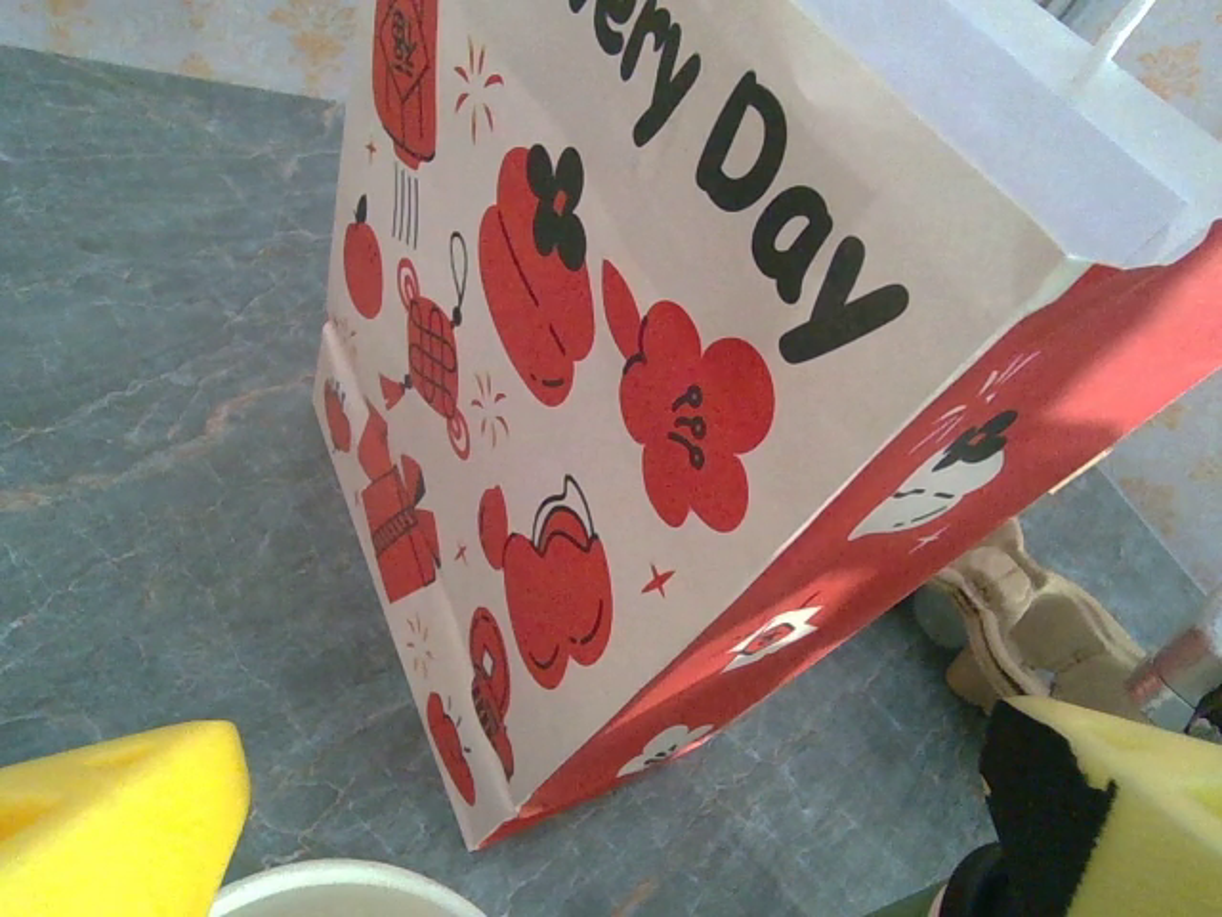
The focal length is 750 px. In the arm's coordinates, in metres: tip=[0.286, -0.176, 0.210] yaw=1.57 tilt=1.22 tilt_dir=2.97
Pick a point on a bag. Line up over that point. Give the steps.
Bag: at (728, 306)
Going straight down, the gripper lands at: (453, 875)
Offset right in the image ≈ 0.007 m
Offset up in the image ≈ 0.057 m
Image right, in the arm's axes = (cos(yaw), sin(yaw)) = (cos(1.57), sin(1.57)) = (0.001, 1.000)
Image up, in the arm's axes = (-sin(yaw), cos(yaw)) = (-1.000, 0.001)
Move = offset right × image right + offset up × image up = 0.007 × (0.001, 1.000) + 0.057 × (-1.000, 0.001) = (-0.057, 0.007) m
Target = tip + move = (0.286, -0.176) + (-0.057, 0.007) = (0.229, -0.169) m
Length of the move = √((-0.057)² + 0.007²) = 0.057 m
Already lined up (within 0.02 m)? 0.057 ≥ 0.02, so no
